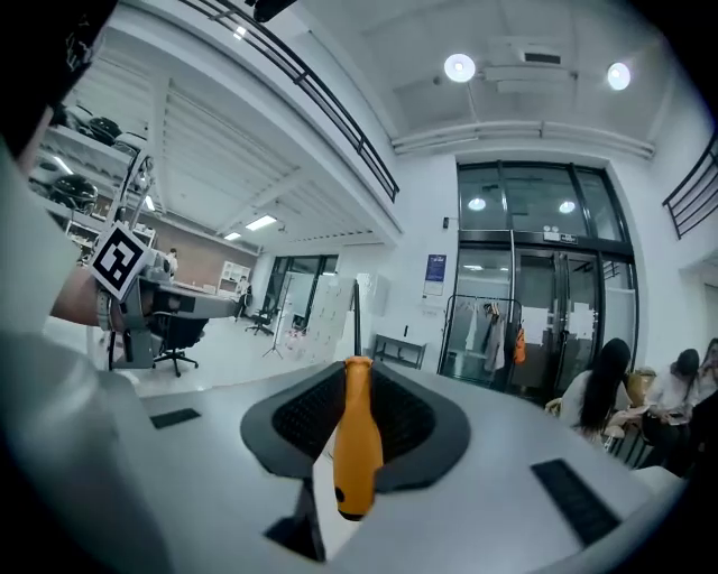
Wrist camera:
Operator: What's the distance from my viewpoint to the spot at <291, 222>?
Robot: About 351.7 centimetres.
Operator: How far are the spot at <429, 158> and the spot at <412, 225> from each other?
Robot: approx 172.1 centimetres
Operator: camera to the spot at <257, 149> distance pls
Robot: Depth: 149.5 centimetres.
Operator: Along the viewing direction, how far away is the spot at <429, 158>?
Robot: It's 301.9 centimetres away.
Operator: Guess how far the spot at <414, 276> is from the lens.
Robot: About 268.1 centimetres from the camera.
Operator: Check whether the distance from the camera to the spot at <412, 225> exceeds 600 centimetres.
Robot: No
